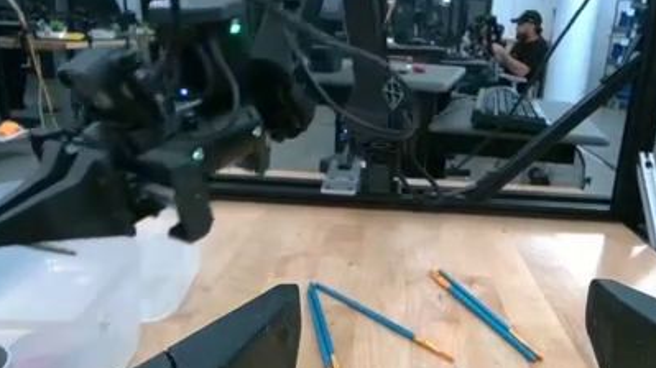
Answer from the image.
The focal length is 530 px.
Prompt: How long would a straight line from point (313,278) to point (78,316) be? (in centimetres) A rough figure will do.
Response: Around 21 cm.

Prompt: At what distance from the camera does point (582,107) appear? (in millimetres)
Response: Around 694 mm.

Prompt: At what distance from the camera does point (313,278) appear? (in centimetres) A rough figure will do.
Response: Around 55 cm.

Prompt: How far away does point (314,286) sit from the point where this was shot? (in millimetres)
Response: Around 527 mm.

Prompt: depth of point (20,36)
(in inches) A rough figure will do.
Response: Around 168 in.

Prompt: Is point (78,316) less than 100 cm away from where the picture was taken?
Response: Yes.

